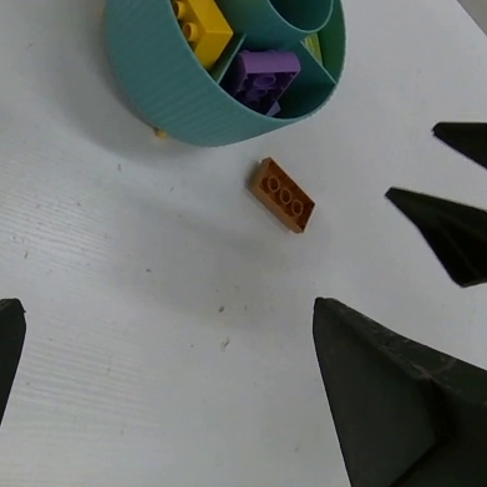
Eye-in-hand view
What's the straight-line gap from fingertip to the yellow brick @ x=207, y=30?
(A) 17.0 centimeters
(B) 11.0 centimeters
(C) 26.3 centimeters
(A)
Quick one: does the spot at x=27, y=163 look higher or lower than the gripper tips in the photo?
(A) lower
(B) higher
(B)
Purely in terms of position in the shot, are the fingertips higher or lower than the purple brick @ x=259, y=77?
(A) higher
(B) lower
(B)
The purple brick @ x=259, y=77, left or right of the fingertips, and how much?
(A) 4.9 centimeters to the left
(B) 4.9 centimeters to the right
(B)
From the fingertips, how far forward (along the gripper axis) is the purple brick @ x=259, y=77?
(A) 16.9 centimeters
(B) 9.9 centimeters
(A)
